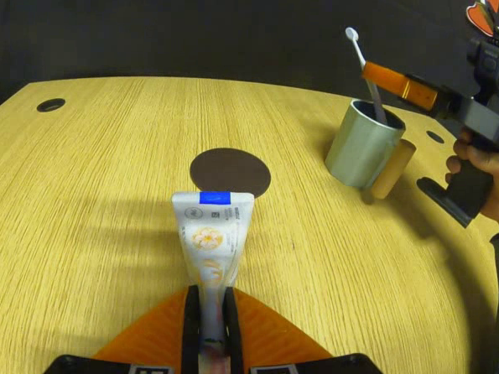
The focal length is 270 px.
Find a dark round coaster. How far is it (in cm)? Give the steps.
Location: (231, 172)
Edges: (190, 166), (270, 175)
Apparent span = √((270 - 190)² + (175 - 166)²) = 81 px
Actual span ≈ 10.2 cm
Distance from the camera = focal length × actual span / apparent span = 270 × 10.2 / 81 = 34.0 cm
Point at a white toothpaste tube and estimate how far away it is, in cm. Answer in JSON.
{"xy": [212, 233], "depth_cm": 14.7}
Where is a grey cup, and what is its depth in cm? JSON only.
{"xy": [363, 143], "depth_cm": 29.4}
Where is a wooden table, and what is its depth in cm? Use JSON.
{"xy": [26, 237], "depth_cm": 22.2}
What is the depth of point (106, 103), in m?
0.47
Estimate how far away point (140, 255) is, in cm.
22.8
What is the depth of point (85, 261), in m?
0.21
